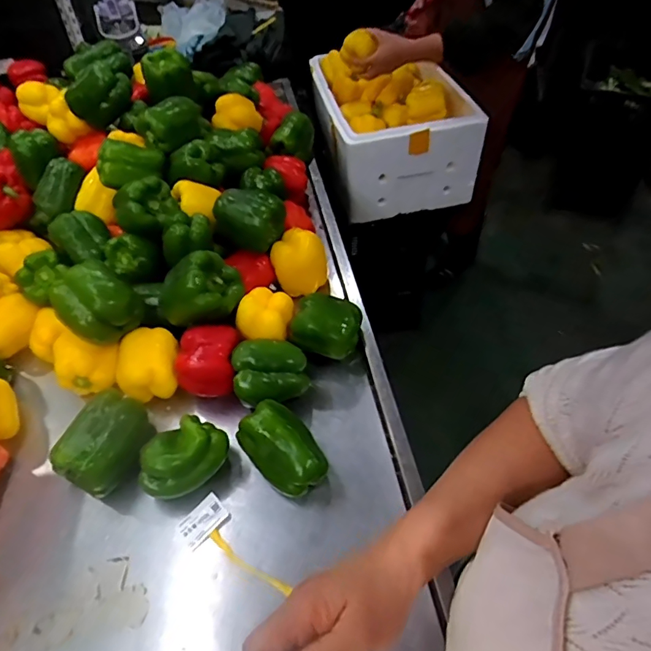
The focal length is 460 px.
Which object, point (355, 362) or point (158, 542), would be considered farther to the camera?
point (355, 362)

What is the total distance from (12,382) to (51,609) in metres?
0.353

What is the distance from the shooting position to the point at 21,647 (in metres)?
0.505

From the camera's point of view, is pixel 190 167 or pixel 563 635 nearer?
pixel 563 635

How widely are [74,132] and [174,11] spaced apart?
854 mm

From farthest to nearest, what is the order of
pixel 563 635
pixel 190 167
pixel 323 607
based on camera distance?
pixel 190 167, pixel 323 607, pixel 563 635

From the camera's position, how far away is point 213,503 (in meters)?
0.591

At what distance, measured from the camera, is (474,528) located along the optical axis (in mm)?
348

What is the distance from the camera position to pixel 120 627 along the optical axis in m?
0.510

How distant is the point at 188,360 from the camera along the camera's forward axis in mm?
642

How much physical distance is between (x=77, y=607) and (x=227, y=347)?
0.349 m

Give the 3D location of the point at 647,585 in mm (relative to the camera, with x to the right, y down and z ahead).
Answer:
(141, 114, 203)

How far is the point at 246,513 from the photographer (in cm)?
58.3

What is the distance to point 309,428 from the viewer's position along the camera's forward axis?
0.637 meters

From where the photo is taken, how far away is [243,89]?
1.017 metres

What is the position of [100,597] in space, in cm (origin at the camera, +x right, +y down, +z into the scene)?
(-26.0, 31.4, 53.3)

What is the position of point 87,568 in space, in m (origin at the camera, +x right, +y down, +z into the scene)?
(-0.287, 0.293, 0.557)

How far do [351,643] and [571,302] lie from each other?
1704mm

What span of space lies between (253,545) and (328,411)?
0.199 metres

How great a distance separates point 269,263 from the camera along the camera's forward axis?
77.3 cm

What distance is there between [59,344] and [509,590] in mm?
661

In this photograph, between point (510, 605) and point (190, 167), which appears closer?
point (510, 605)

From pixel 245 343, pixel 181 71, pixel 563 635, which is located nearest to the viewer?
pixel 563 635
